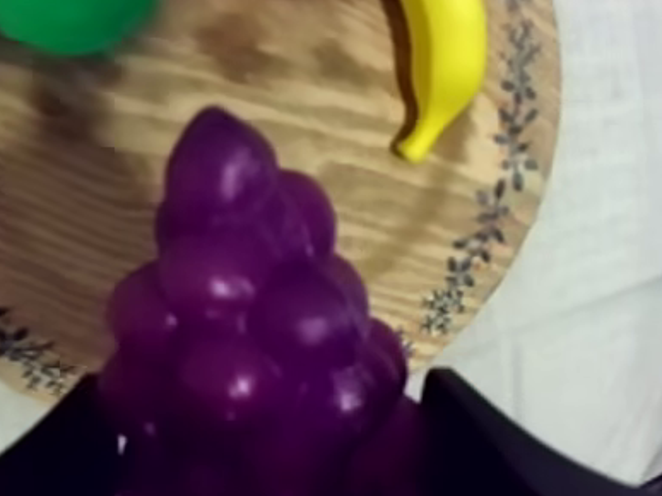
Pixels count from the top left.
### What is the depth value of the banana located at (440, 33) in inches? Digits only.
10.2

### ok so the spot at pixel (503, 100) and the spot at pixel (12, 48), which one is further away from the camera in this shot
spot at pixel (503, 100)

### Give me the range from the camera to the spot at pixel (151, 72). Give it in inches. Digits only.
10.3

